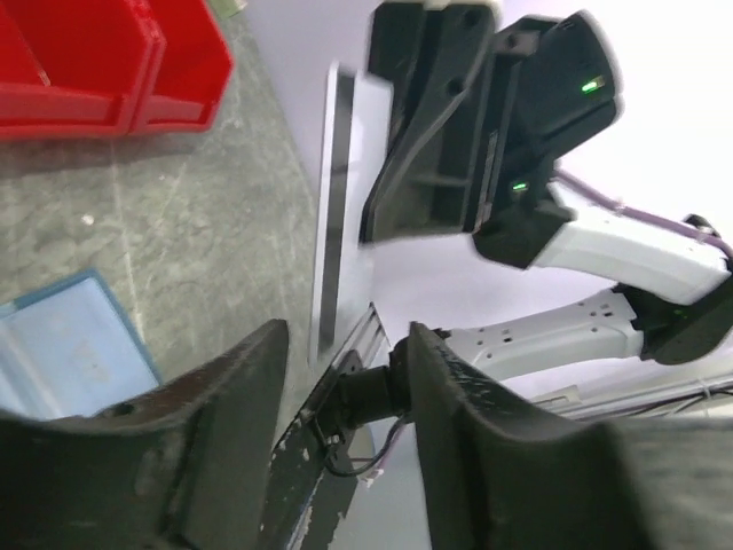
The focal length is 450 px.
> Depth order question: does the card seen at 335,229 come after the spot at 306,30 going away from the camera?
no
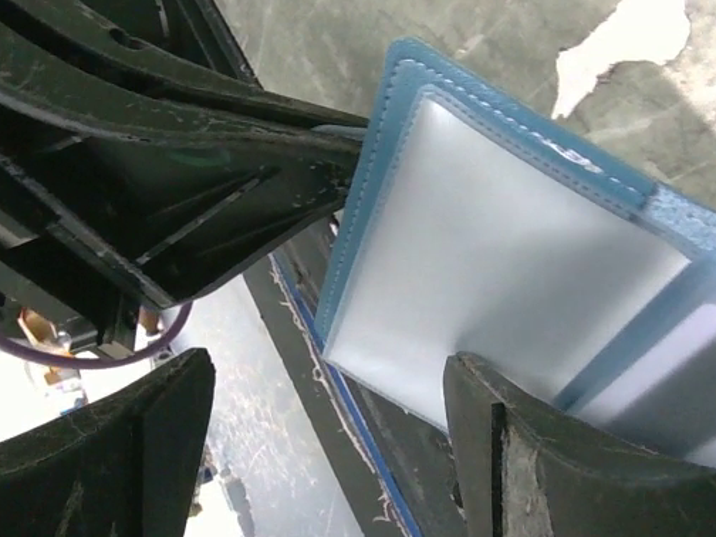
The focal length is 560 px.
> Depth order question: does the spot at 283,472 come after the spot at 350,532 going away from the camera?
yes
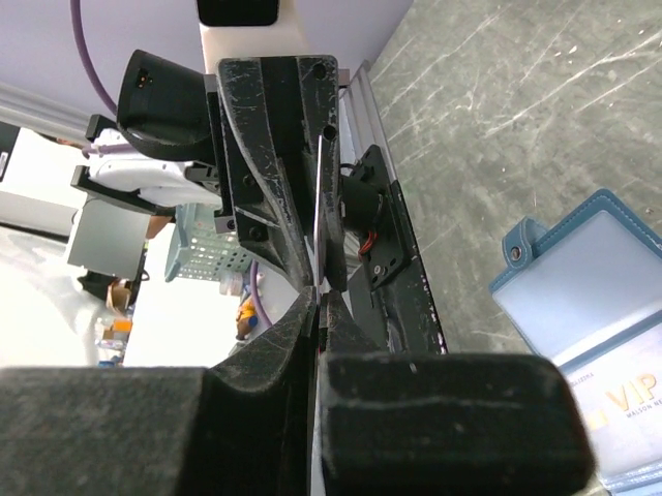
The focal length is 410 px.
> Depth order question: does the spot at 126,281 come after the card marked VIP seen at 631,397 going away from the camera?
yes
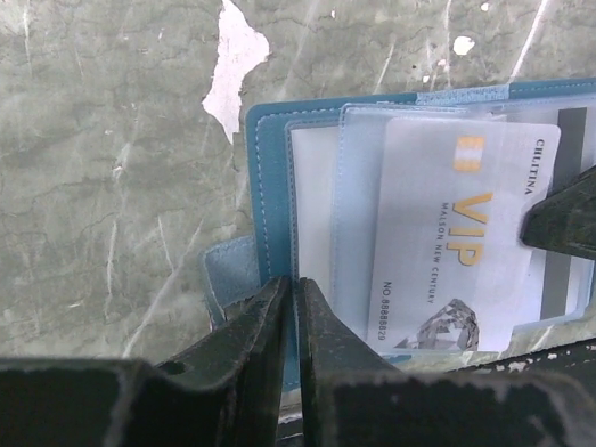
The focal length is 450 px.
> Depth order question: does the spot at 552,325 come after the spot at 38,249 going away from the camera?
yes
